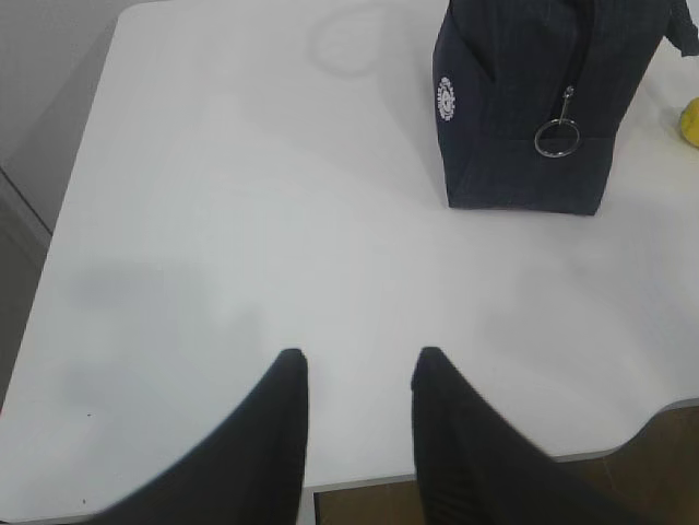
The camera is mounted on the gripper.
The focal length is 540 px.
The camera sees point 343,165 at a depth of 48.3 cm.
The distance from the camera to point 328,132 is 50.7 cm.
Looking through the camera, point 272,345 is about 38.9 cm away.
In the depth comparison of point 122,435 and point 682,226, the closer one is point 122,435.
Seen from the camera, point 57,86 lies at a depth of 67.3 cm.
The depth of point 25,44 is 62.1 cm.
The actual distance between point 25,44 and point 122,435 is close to 49.4 cm.
